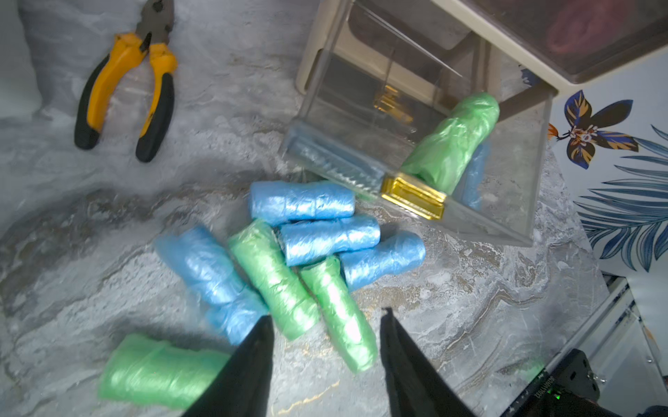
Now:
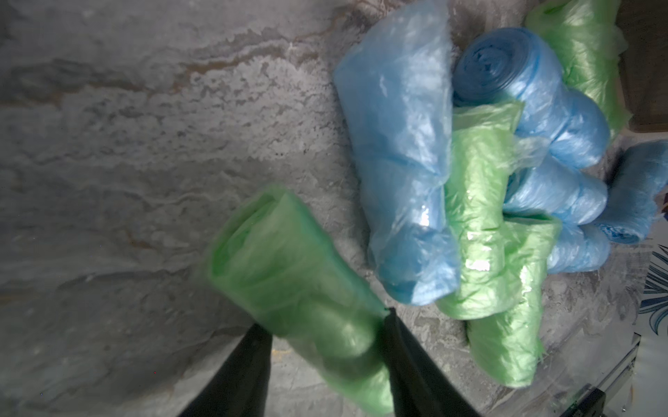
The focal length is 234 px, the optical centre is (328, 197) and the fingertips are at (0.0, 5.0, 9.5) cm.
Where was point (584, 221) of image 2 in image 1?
[373, 243]
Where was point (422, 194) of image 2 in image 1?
[211, 290]
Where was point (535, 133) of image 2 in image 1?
[295, 217]
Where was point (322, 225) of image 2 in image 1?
[176, 324]
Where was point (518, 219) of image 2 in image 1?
[307, 266]
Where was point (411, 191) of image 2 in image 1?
[205, 291]
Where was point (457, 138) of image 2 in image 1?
[235, 250]
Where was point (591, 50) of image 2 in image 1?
[312, 146]
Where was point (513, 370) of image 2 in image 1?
[356, 360]
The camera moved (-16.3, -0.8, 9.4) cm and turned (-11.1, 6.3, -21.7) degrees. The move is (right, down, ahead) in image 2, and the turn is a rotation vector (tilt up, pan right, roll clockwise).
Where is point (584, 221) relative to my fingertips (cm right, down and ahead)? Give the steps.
Match in image 1: (373, 243)
Lens distortion: small
With the camera's turn undone = (373, 243) rotated by (11.1, -6.3, 21.7) degrees = (335, 206)
Parallax in x = 335 − 584 = -249 px
Pixels from centre = 335 − 328 = 7 px
Depth = (focal length × move right − pixels from centre × move ahead) / parallax = (234 × (-16.3) − 7 × 9.4) / (-249) = (-3814.2 − 65.8) / (-249) = -3880 / (-249) = 15.6 cm
Right of the camera ≈ 17.2 cm
Down from the camera ≈ 1.5 cm
From the fingertips = (right, down, depth) − fingertips = (17.2, 1.5, 15.6) − (0.0, 5.0, 9.5) = (17.2, -3.5, 6.1) cm
Between the fingers? no
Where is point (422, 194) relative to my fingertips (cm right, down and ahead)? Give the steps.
Match in image 1: (211, 290)
Lens distortion: small
With the camera's turn undone = (211, 290) rotated by (11.1, -6.3, 21.7) degrees = (164, 191)
Parallax in x = 164 − 422 = -258 px
Pixels from centre = 164 − 328 = -164 px
Depth = (focal length × move right − pixels from centre × move ahead) / parallax = (234 × (-16.3) − (-164) × 9.4) / (-258) = (-3814.2 − (-1541.6)) / (-258) = -2272.6 / (-258) = 8.8 cm
Right of the camera = (x − centre x) × depth / focal length = (422 − 328) × 8.8 / 234 = 3.5 cm
Down from the camera = (y − centre y) × depth / focal length = (194 − 197) × 8.8 / 234 = -0.1 cm
From the fingertips = (right, down, depth) − fingertips = (3.5, -0.1, 8.8) − (0.0, 5.0, 9.5) = (3.5, -5.1, -0.7) cm
Between the fingers? no
